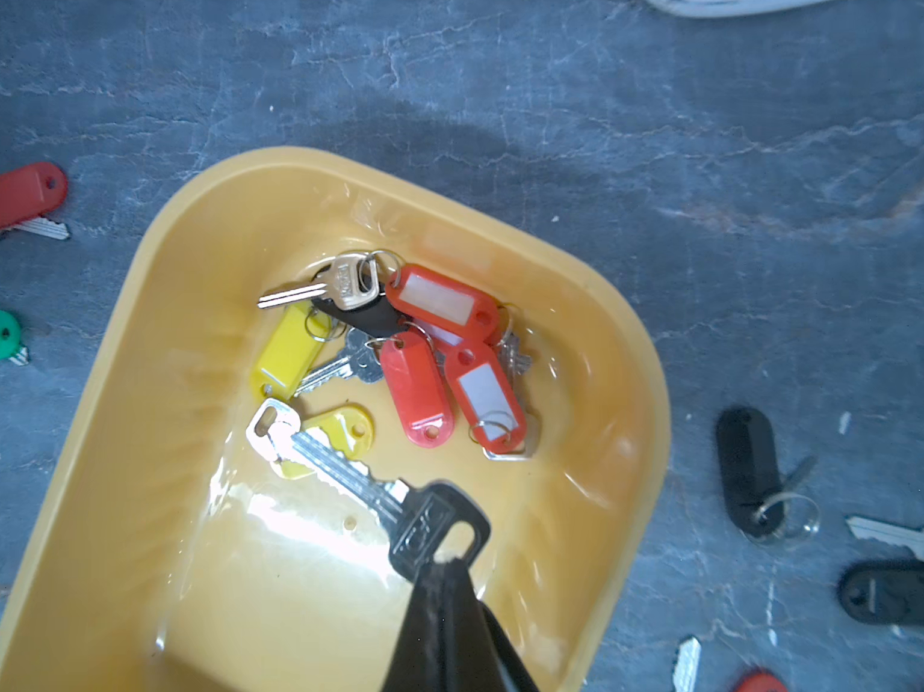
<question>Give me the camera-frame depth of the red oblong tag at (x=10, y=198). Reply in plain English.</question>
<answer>0.192 metres from the camera.</answer>
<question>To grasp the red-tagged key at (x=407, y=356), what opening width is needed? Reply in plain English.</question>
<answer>Approximately 0.022 metres.</answer>
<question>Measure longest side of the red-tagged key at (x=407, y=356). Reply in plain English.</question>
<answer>Best guess, 0.048 metres.</answer>
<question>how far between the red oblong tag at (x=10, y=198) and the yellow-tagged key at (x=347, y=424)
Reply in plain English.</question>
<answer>Just about 0.191 metres.</answer>
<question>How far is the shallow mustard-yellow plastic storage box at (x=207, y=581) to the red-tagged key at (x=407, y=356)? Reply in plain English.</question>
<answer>Straight line: 0.138 metres.</answer>
